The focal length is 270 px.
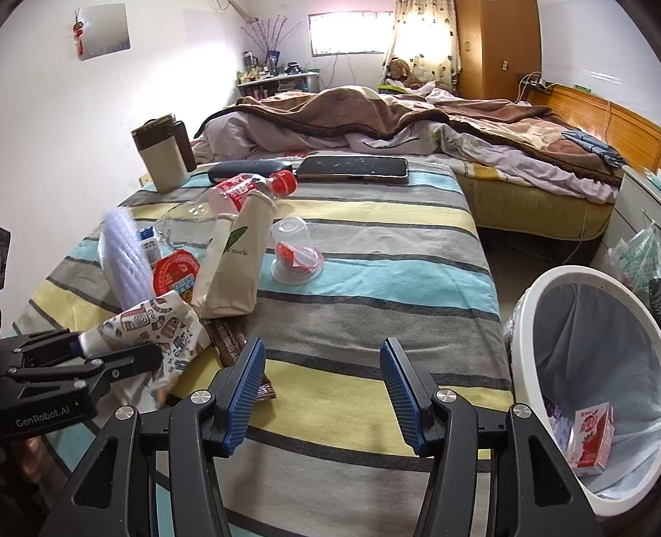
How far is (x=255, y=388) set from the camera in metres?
0.096

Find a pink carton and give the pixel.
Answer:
(590, 439)

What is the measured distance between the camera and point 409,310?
0.176 meters

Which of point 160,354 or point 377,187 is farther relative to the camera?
point 377,187

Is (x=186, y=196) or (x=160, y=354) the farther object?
(x=186, y=196)

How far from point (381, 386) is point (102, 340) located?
0.583 feet

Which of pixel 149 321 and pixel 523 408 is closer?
pixel 523 408

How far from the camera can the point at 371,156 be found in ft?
1.266

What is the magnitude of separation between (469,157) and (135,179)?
1698 mm

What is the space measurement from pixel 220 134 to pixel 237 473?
83.5cm

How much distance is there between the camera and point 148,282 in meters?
0.169

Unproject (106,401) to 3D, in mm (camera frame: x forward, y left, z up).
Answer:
(126, 160, -95)

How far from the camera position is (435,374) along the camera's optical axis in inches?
5.51

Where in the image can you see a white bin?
(542, 294)

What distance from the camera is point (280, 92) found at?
2175mm

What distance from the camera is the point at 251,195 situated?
0.168 metres

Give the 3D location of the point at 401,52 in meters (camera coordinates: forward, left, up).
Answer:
(1.950, -0.713, 2.106)

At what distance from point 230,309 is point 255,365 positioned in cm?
7.6

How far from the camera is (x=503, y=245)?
0.989 m
